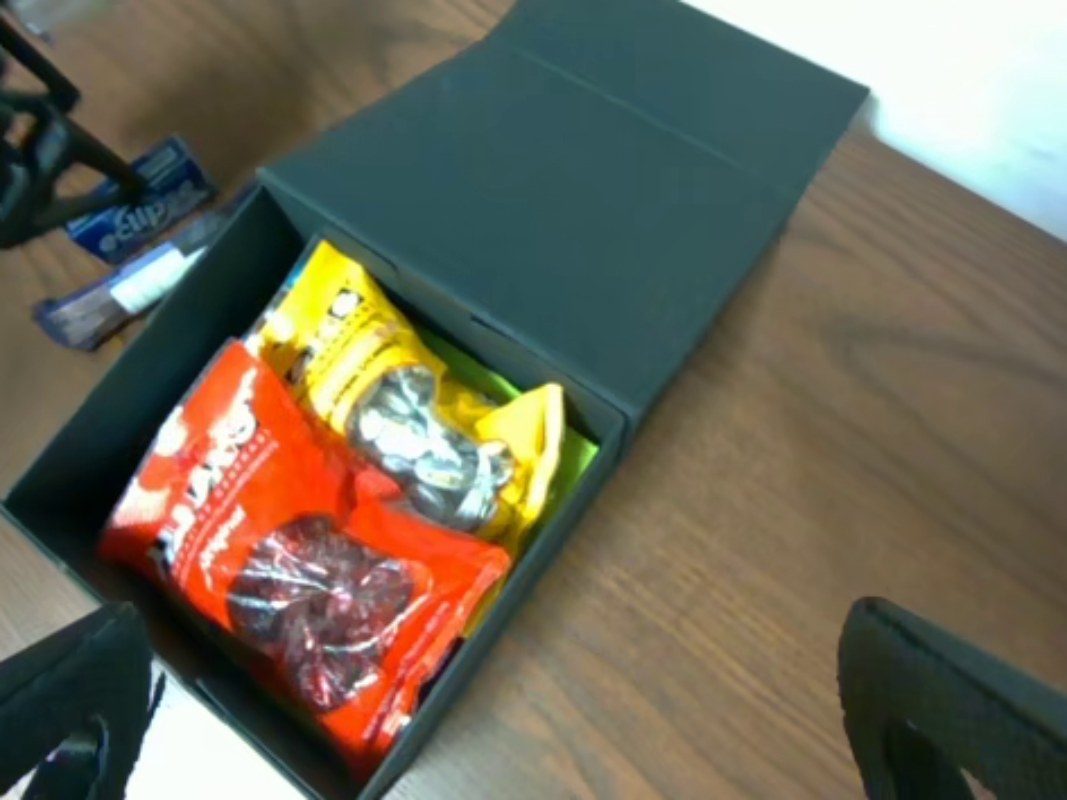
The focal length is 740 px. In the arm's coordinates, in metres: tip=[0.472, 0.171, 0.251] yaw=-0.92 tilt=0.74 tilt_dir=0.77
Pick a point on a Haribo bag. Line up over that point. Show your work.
Haribo bag: at (256, 520)
Spot straight below the gripper: (548, 633)
Gap right in the image: about -0.112 m
Gap up in the image: about 0.043 m
Image right, in the arm's axes = (cos(yaw), sin(yaw)) = (cos(-0.92), sin(-0.92)) = (0.606, -0.796)
Image up, in the arm's axes = (-sin(yaw), cos(yaw)) = (0.796, 0.606)
Move = gap right * image right + gap up * image up = -0.112 * (0.606, -0.796) + 0.043 * (0.796, 0.606) = (-0.034, 0.115) m
Target = tip + move = (0.472, 0.171) + (-0.034, 0.115) = (0.438, 0.286) m
Distance to move = sqrt((-0.034)^2 + 0.115^2) = 0.120 m
Lined up before moving (within 0.02 m)? 0.120 >= 0.02, so no
